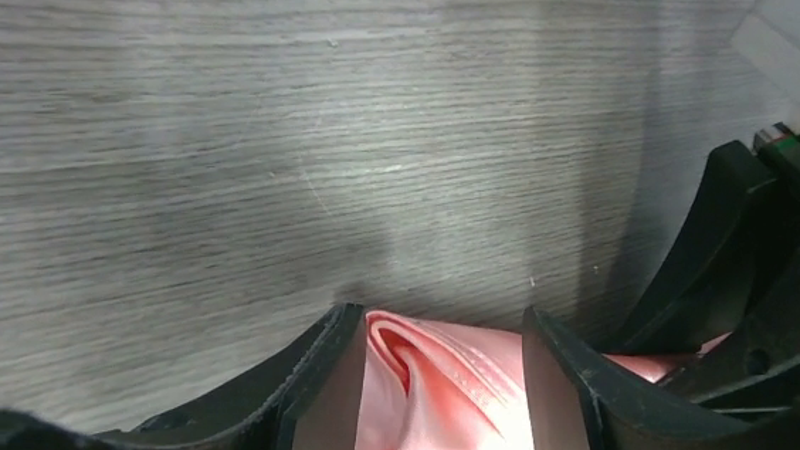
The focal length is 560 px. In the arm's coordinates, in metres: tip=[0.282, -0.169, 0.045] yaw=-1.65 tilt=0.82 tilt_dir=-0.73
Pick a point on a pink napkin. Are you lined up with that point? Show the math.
Pink napkin: pixel (443, 412)
Where the gripper would land if lowered straight down: (385, 287)
Gap right in the picture ≈ 0.007 m
Gap up in the picture ≈ -0.035 m
Picture right, in the arm's axes = (cos(yaw), sin(yaw)) = (cos(-1.65), sin(-1.65)) = (-0.079, -0.997)
Picture up, in the arm's axes = (-sin(yaw), cos(yaw)) = (0.997, -0.079)
Move = gap right × picture right + gap up × picture up = 0.007 × (-0.079, -0.997) + (-0.035) × (0.997, -0.079) = (-0.035, -0.004) m
Goal = tip + move = (0.282, -0.169) + (-0.035, -0.004) = (0.247, -0.173) m
Length of the move = √((-0.035)² + (-0.004)²) = 0.035 m
Lined up (within 0.02 m)? 0.035 ≥ 0.02, so no
